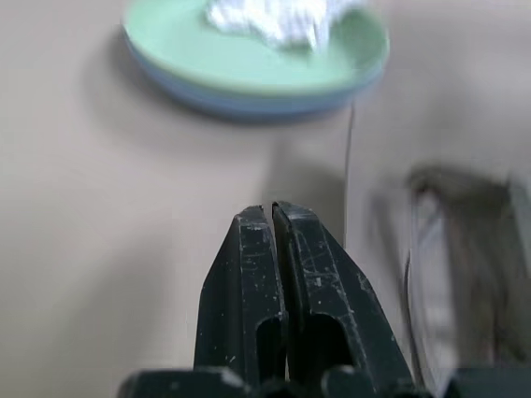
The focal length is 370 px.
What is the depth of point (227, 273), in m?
0.069
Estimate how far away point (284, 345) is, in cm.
6.2
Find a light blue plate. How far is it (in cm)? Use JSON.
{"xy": [241, 105], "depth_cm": 20.3}
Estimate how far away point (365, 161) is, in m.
0.214
